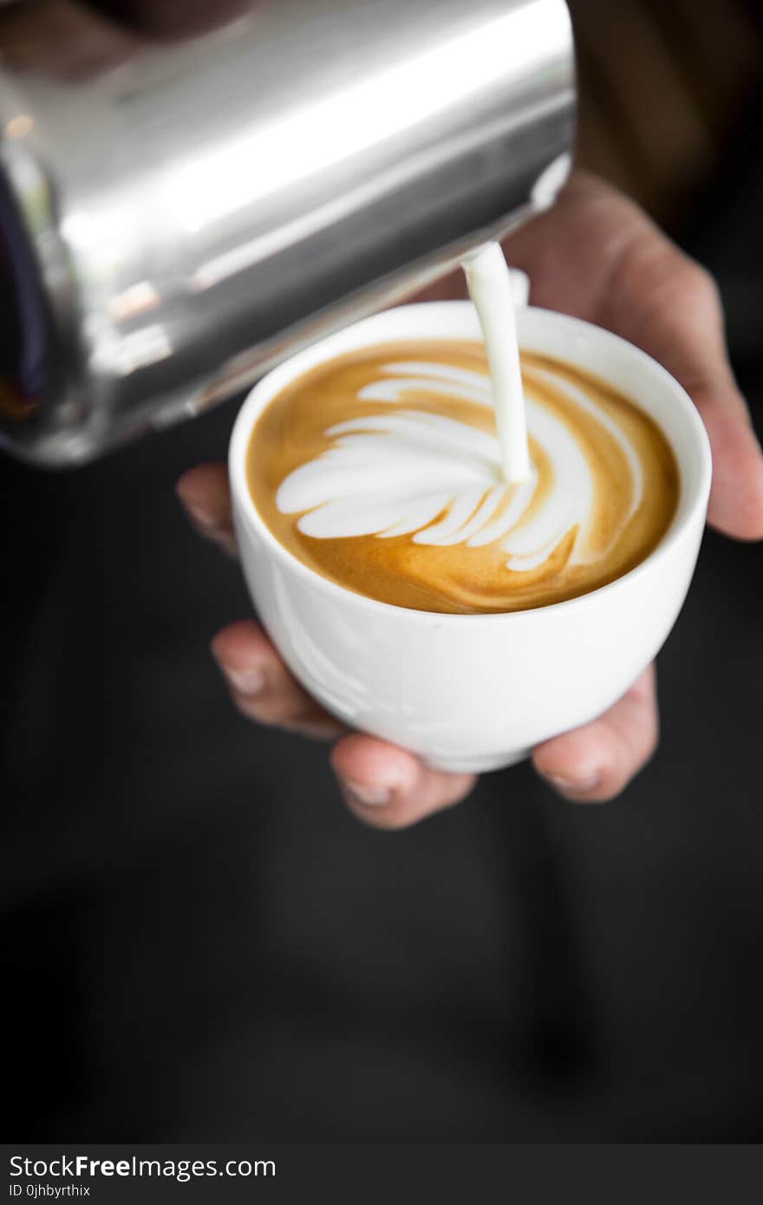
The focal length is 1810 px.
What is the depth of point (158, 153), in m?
0.249
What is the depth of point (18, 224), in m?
0.244
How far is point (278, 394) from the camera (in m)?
0.404
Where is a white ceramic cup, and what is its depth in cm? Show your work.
Pixel: (479, 655)
Edge pixels: (327, 706), (692, 407)
Apparent size = √((692 − 327)² + (706 − 407)²) = 472 px
Real size ≈ 9.1 cm
Distance from the camera = focal length × real size ÷ apparent size = 1810 × 9.1 ÷ 472 = 34.9 cm
